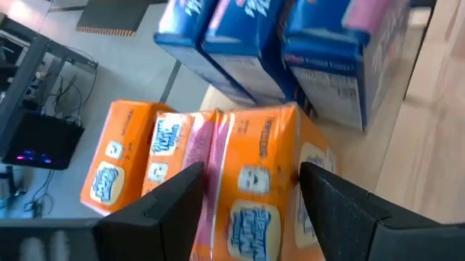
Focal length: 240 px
quick check: the orange cereal box @ (183, 131) left or right of the tool tip
It's left for the orange cereal box @ (183, 131).
how much left or right till im lined up with the blue box @ (346, 32)
It's 3.4 centimetres to the right.
How much up-down offset separates the blue box @ (346, 32) from the TCP's approach line in the tool frame?
6.1 centimetres up in the wrist view.
depth of the orange cereal box @ (183, 131)
Close to 12.0 centimetres.
